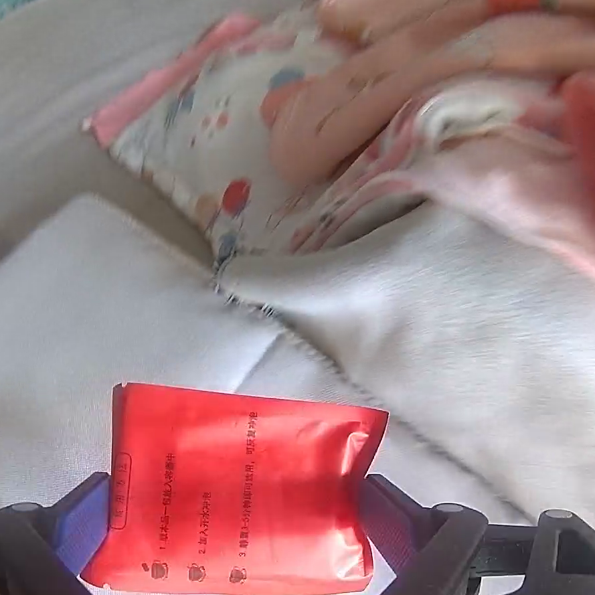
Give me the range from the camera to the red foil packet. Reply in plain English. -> The red foil packet has a depth from the camera of 4.7 inches.
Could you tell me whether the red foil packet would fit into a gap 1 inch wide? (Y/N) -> N
